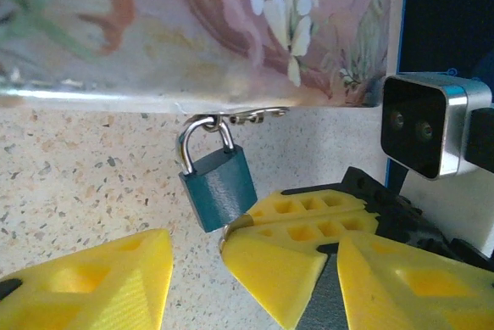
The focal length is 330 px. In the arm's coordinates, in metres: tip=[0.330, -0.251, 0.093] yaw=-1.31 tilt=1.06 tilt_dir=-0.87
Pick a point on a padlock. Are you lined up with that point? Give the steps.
Padlock: pixel (219, 183)
Going straight down, the gripper lands at: (89, 198)
Gap right in the picture ~ 0.012 m
Gap up in the picture ~ 0.012 m
Picture right, in the arm's axes = (cos(yaw), sin(yaw)) = (cos(-1.31), sin(-1.31)) = (0.258, -0.966)
Picture up, in the arm's axes = (-sin(yaw), cos(yaw)) = (0.966, 0.258)
Move = gap right * picture right + gap up * picture up = 0.012 * (0.258, -0.966) + 0.012 * (0.966, 0.258) = (0.015, -0.008) m
Goal = tip + move = (0.330, -0.251) + (0.015, -0.008) = (0.345, -0.259) m
Distance to move = sqrt(0.015**2 + (-0.008)**2) = 0.017 m
Lined up (within 0.02 m)? 0.017 < 0.02, so yes
